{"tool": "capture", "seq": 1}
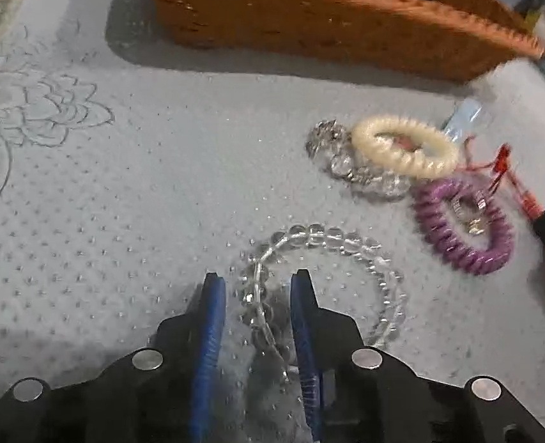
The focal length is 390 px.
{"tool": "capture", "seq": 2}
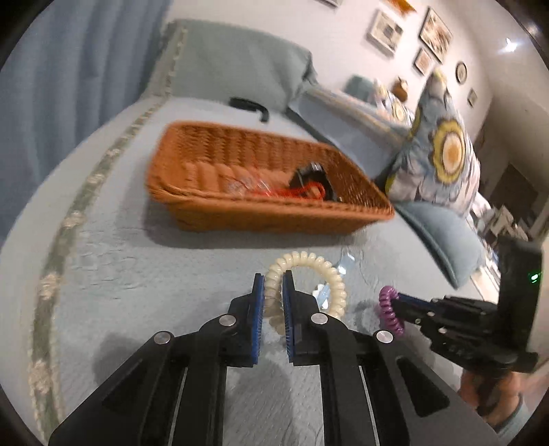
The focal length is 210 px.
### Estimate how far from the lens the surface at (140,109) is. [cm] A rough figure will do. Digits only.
51

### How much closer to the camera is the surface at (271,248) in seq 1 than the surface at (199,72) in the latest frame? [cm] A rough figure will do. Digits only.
62

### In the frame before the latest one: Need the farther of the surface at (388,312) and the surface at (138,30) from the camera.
surface at (138,30)

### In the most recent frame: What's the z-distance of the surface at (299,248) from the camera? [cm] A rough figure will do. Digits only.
23

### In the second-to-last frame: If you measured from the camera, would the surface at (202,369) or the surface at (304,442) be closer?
surface at (202,369)

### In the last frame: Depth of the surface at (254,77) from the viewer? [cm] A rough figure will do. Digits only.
86

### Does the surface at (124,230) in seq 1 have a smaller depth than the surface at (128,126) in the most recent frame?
Yes.

